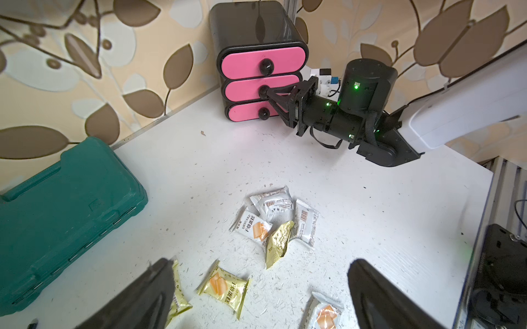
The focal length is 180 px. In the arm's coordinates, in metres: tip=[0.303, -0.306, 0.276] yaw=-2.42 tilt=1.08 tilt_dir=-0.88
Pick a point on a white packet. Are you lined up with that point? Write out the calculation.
White packet: at (306, 215)
Spot straight below the gripper: (255, 290)
Offset right in the picture: about 0.097 m
Offset up in the picture: about 0.115 m
Picture right, in the arm's axes = (cos(yaw), sin(yaw)) = (cos(-2.42), sin(-2.42)) = (-0.751, -0.661)
Picture up, in the arm's axes = (-sin(yaw), cos(yaw)) = (0.661, -0.751)
Move = offset right * picture right + offset up * picture up = 0.097 * (-0.751, -0.661) + 0.115 * (0.661, -0.751) = (0.003, -0.150) m
New position = tip + move = (0.303, -0.306) + (0.003, -0.150) = (0.306, -0.456) m
Length of the move = sqrt(0.003^2 + (-0.150)^2) = 0.150 m
Lined up (within 0.02 m)? 0.150 >= 0.02, so no
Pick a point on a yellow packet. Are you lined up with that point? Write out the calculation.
Yellow packet: at (222, 284)
Spot straight below the gripper: (255, 290)
Offset right in the picture: about -0.054 m
Offset up in the picture: about 0.006 m
Picture right, in the arm's axes = (cos(yaw), sin(yaw)) = (cos(-2.42), sin(-2.42)) = (-0.751, -0.661)
Picture up, in the arm's axes = (-sin(yaw), cos(yaw)) = (0.661, -0.751)
Move = offset right * picture right + offset up * picture up = -0.054 * (-0.751, -0.661) + 0.006 * (0.661, -0.751) = (0.045, 0.031) m
New position = tip + move = (0.303, -0.306) + (0.045, 0.031) = (0.348, -0.275) m
Length of the move = sqrt(0.045^2 + 0.031^2) = 0.055 m
Lined up (within 0.02 m)? 0.055 >= 0.02, so no
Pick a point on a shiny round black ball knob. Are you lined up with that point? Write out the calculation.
Shiny round black ball knob: at (266, 64)
Spot straight below the gripper: (255, 290)
Offset right in the picture: about 0.014 m
Offset up in the picture: about 0.363 m
Picture right, in the arm's axes = (cos(yaw), sin(yaw)) = (cos(-2.42), sin(-2.42)) = (-0.751, -0.661)
Picture up, in the arm's axes = (-sin(yaw), cos(yaw)) = (0.661, -0.751)
Move = offset right * picture right + offset up * picture up = 0.014 * (-0.751, -0.661) + 0.363 * (0.661, -0.751) = (0.229, -0.282) m
New position = tip + move = (0.303, -0.306) + (0.229, -0.282) = (0.532, -0.588) m
Length of the move = sqrt(0.229^2 + (-0.282)^2) = 0.363 m
Lined up (within 0.02 m)? 0.363 >= 0.02, so no
